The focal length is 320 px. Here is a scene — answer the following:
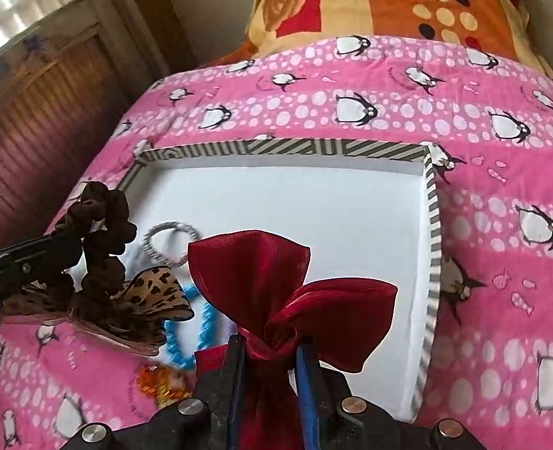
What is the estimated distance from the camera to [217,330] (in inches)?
9.04

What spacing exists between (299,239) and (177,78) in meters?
0.451

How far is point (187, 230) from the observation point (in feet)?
0.998

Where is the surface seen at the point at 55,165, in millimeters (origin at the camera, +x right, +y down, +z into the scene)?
(-433, -134, 513)

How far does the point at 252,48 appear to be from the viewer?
1.907ft

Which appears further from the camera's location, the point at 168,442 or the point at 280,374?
the point at 280,374

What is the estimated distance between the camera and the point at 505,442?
0.426 ft

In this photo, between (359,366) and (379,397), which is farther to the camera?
(379,397)

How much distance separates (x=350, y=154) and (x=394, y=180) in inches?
1.93

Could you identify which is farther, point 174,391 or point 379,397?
point 174,391

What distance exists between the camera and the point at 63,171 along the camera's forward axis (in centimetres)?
53.4

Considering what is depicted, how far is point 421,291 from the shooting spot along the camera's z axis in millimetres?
211

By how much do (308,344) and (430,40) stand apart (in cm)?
46.9

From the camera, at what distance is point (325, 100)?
1.244ft

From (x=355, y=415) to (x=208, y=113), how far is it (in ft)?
1.477

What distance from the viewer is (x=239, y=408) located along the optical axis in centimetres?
7.4

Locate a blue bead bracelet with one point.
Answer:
(189, 326)

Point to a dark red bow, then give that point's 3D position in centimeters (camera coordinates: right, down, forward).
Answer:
(286, 300), at (0.4, 2.8, 11.5)

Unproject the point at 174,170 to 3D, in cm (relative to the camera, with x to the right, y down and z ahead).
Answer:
(-12.7, -7.0, 37.9)
